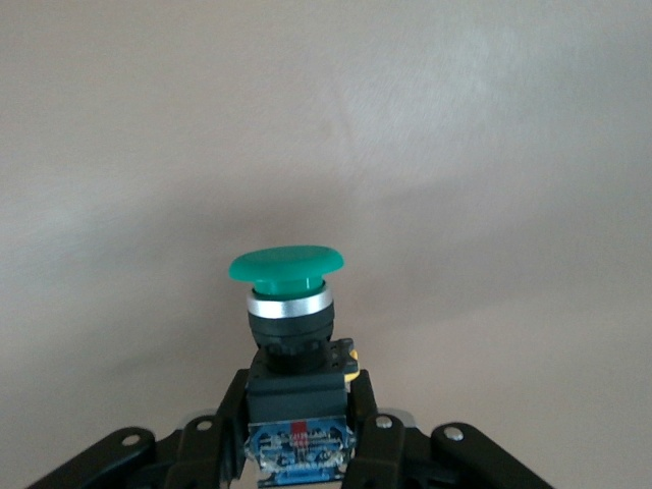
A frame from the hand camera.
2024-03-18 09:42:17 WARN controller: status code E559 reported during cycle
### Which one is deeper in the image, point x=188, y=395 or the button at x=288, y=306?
point x=188, y=395

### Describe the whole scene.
A black two-fingered gripper reaches in from the bottom of the view, with a push button between its fingers. The button has a wide green cap, a silver ring, a dark body and a clear bluish section below. Behind it is a plain, pale greyish surface with soft shadows and faint highlights.

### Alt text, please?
A green mushroom-style push button is held between black gripper fingers above a plain, pale surface.

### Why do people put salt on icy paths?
Salt lowers the freezing point of water, which helps the ice melt.

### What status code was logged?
The logged status code was E559.

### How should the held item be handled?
Grip it gently by its body and avoid pressing the cap or squeezing the clear part at the bottom too hard.

